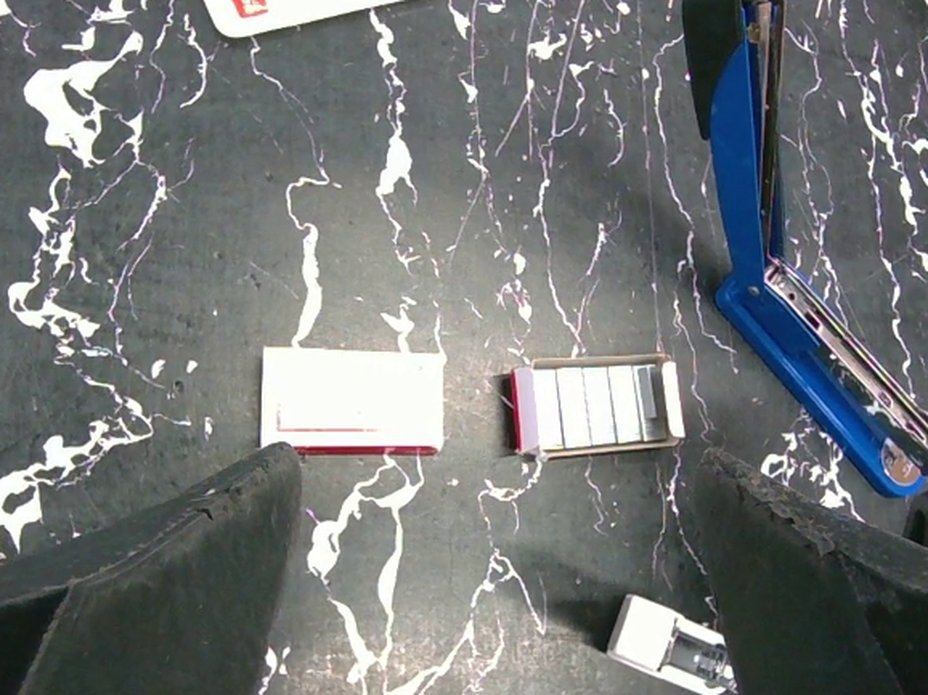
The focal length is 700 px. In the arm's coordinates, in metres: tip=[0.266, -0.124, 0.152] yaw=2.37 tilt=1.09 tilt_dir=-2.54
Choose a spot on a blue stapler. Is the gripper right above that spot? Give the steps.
Blue stapler: pixel (899, 447)
Going straight down, the gripper lands at: (379, 481)
Error right in the picture ≈ 0.256 m
Error up in the picture ≈ 0.018 m
Picture right, in the arm's axes = (cos(yaw), sin(yaw)) = (cos(2.37), sin(2.37)) = (-0.717, 0.697)
Picture up, in the arm's axes = (-sin(yaw), cos(yaw)) = (-0.697, -0.717)
Move = error right × picture right + error up × picture up = 0.256 × (-0.717, 0.697) + 0.018 × (-0.697, -0.717) = (-0.196, 0.166) m
Target = tip + move = (0.266, -0.124) + (-0.196, 0.166) = (0.070, 0.042) m
Length of the move = √((-0.196)² + 0.166²) = 0.257 m
Lined up (within 0.02 m)? 0.257 ≥ 0.02, so no
